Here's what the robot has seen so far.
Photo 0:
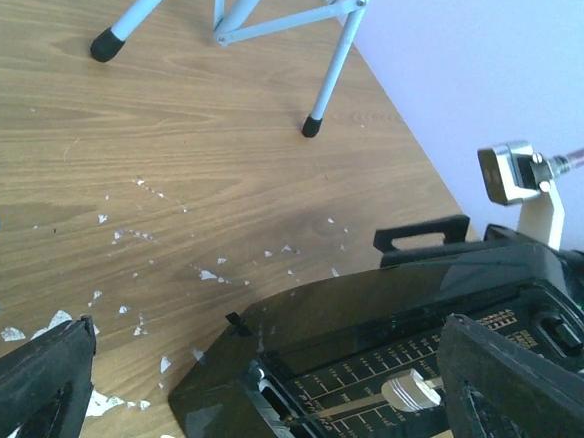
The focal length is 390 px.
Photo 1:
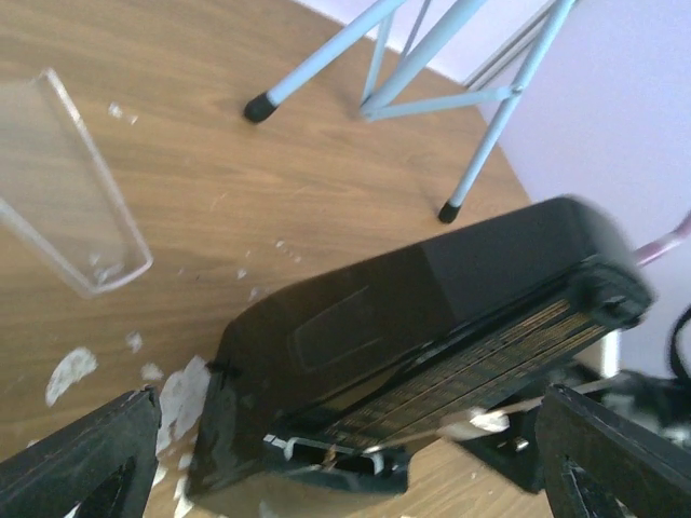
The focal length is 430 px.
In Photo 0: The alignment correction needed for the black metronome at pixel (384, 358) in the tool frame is 5.1 cm to the right and 5.9 cm down.
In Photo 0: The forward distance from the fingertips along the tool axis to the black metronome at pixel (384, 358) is 5.0 cm.
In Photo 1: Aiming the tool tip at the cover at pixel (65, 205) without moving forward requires 15.4 cm to the left and 0.1 cm up.
